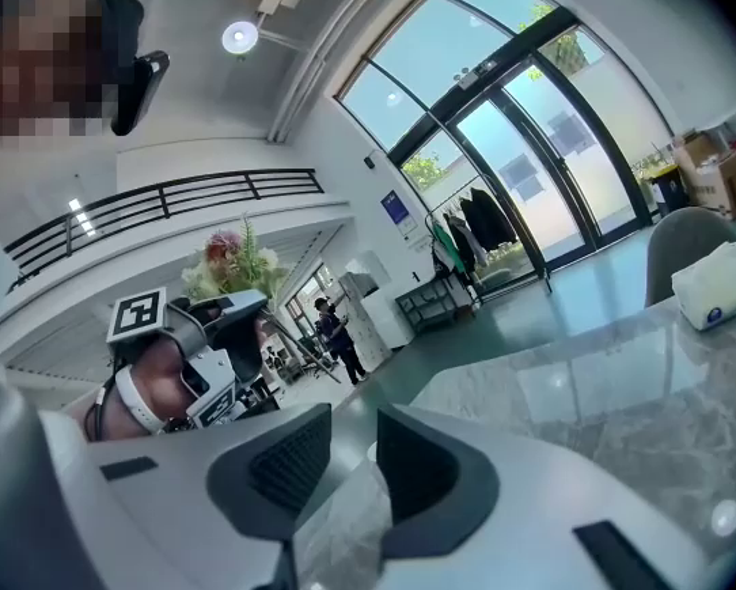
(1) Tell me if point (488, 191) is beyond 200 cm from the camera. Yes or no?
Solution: yes
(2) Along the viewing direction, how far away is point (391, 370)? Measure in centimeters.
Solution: Around 277.0 cm.
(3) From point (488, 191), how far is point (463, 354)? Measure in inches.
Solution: Approximately 82.9 in.
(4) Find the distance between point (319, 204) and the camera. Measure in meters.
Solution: It's roughly 3.069 m from the lens.
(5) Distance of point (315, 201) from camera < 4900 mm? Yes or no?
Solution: yes
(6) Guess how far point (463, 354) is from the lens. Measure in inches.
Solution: Estimated at 76.8 in.
